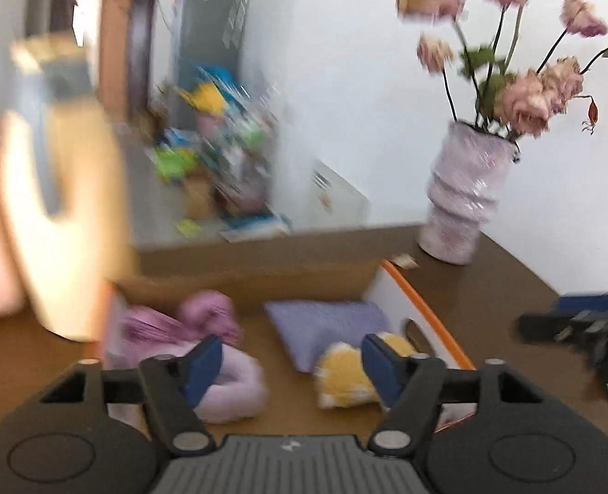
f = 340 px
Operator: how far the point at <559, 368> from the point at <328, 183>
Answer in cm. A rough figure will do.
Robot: Best guess: 114 centimetres.
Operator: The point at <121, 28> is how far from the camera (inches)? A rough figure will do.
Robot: Roughly 131 inches from the viewpoint.
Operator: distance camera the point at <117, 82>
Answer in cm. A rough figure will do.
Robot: Close to 368 centimetres.
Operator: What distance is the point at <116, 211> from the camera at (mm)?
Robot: Looks like 303 millimetres.
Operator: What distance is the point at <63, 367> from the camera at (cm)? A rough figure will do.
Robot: Close to 28 centimetres.
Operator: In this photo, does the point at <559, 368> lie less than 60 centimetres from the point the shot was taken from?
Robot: Yep
